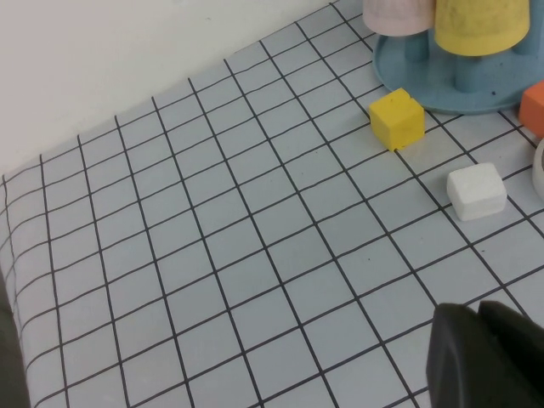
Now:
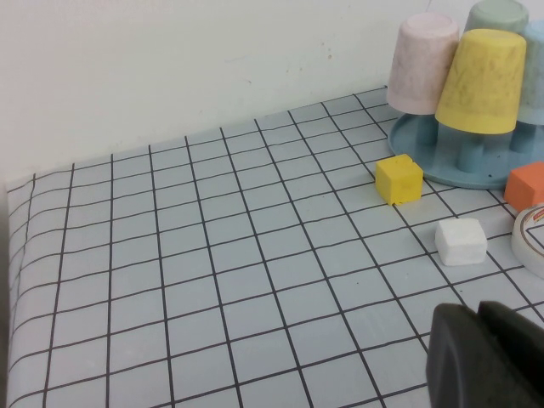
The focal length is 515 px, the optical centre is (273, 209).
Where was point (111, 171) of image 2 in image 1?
[82, 157]
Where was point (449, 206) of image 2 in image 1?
[457, 140]
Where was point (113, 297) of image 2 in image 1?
[116, 317]
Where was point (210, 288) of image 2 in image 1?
[214, 290]
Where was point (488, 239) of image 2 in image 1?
[506, 179]
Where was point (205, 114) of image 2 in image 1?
[168, 67]
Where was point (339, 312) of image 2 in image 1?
[354, 298]
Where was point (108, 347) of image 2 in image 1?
[122, 377]
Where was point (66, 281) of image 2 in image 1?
[64, 305]
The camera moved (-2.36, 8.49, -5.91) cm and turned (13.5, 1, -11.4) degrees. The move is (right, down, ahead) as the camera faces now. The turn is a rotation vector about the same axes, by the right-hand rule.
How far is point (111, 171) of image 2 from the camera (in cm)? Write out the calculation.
Match in image 1: (82, 157)
Lens distortion: small
Without the rotation = (82, 157) rotated by (-13.5, -1, 11.4) degrees = (75, 240)
Disparity in y = 240 - 171 = 69 px
Pixels from centre = 240 - 209 = 31 px
Depth = (focal length · move down - pixels from centre · move ahead) / disparity = (515 · 8.49 - 31 · (-5.91)) / 69 = (4372.35 - (-183.21)) / 69 = 4555.56 / 69 = 66.0 cm
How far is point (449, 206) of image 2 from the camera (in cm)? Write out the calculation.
Match in image 1: (457, 140)
Lens distortion: small
Without the rotation = (457, 140) rotated by (-13.5, -1, 11.4) degrees = (446, 298)
Disparity in y = 298 - 206 = 92 px
Pixels from centre = 298 - 209 = 89 px
Depth = (focal length · move down - pixels from centre · move ahead) / disparity = (515 · 8.49 - 89 · (-5.91)) / 92 = (4372.35 - (-525.99)) / 92 = 4898.34 / 92 = 53.2 cm
